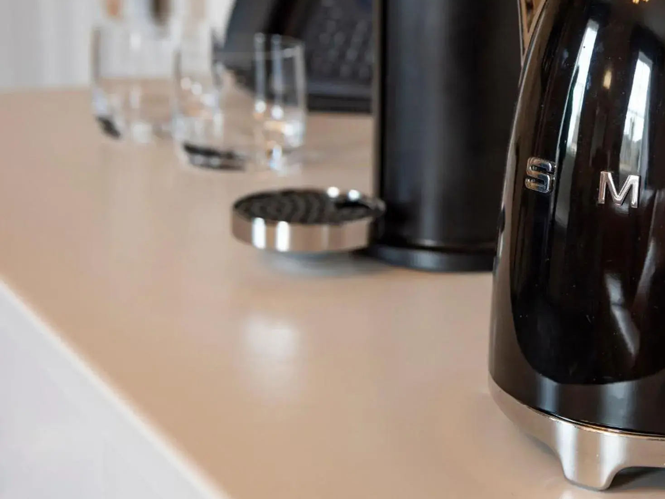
Need depth of point (x=609, y=170) from the camera. Give it in centimeters. Round it. Don't use digits.
Seventy-four centimetres
checking depth order, the clear glass tumbler seen at (x=239, y=103) or point (x=537, y=366) nearer the camera?
Point (x=537, y=366)
Please tell me the depth of the chrome kettle base seen at (x=656, y=450) as seen from the camera. Give it in centimeters. Round it. Don't use digits.
Seventy-four centimetres
Work out how far point (x=363, y=316) is from the camera's viewpoint. Give it in centimeters. Round it. Don't use digits.
Ninety-four centimetres
